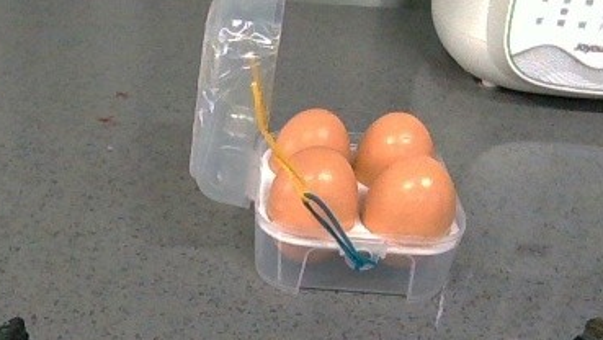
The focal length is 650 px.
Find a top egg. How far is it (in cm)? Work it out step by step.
Pixel: (314, 126)
Edges: (280, 132), (347, 134)
Size in the image = √((347 - 280)² + (134 - 132)²) = 67 px
Actual size ≈ 3.5 cm
Depth = focal length × actual size / size in the image = 650 × 3.5 / 67 = 34.0 cm
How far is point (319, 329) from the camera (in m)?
0.294
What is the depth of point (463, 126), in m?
0.482
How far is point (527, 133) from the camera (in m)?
0.479
